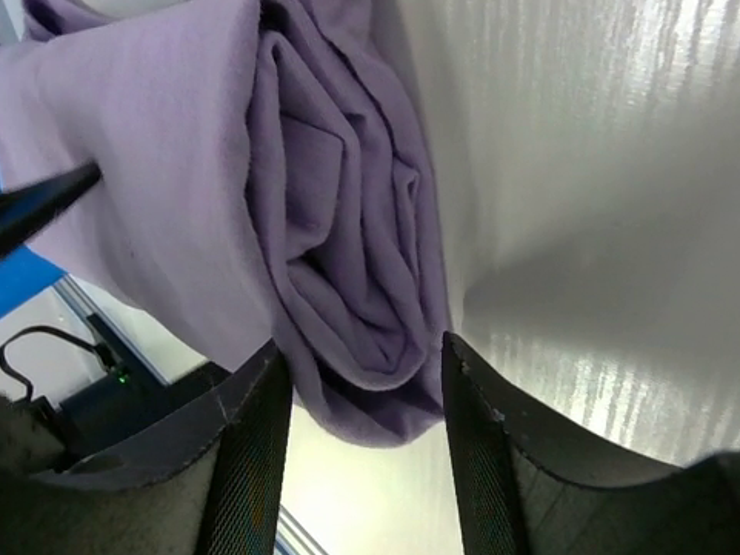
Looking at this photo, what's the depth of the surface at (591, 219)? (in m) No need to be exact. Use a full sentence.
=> The camera is separated from the surface at (591, 219) by 0.11 m.
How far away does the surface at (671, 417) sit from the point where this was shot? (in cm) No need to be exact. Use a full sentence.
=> The distance from the camera to the surface at (671, 417) is 12 cm.
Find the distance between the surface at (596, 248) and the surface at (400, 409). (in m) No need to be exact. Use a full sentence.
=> The distance from the surface at (596, 248) to the surface at (400, 409) is 0.07 m.
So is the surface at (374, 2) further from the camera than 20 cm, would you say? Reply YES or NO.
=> NO
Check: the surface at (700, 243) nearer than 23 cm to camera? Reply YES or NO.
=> YES
